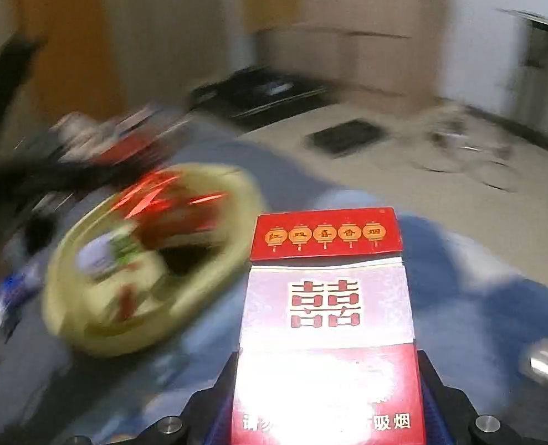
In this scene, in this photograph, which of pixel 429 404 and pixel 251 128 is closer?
pixel 429 404

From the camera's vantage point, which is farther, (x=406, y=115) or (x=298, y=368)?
(x=406, y=115)

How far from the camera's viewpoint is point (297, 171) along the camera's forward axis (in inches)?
19.53

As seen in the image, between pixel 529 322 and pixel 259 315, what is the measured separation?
0.254m

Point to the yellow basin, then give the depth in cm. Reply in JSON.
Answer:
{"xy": [224, 247], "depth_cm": 35.6}

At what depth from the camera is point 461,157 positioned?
4.386 ft

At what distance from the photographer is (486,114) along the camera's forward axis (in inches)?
63.50

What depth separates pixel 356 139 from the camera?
4.781 feet

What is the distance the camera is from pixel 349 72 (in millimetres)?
1799

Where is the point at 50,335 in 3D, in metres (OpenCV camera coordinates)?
(-0.292, 0.128, 0.349)

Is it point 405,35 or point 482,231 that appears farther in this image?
point 405,35

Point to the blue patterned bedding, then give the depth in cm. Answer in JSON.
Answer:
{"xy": [516, 312], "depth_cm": 23.4}

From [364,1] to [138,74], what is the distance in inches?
51.78

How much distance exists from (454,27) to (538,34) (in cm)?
53.6

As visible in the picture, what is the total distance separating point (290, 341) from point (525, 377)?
222 mm

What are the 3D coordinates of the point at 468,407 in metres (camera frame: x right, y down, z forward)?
(0.050, 0.048, 0.069)

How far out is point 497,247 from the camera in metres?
0.904

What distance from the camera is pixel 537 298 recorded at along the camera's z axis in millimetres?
238

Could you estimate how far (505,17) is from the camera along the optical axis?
1238 mm
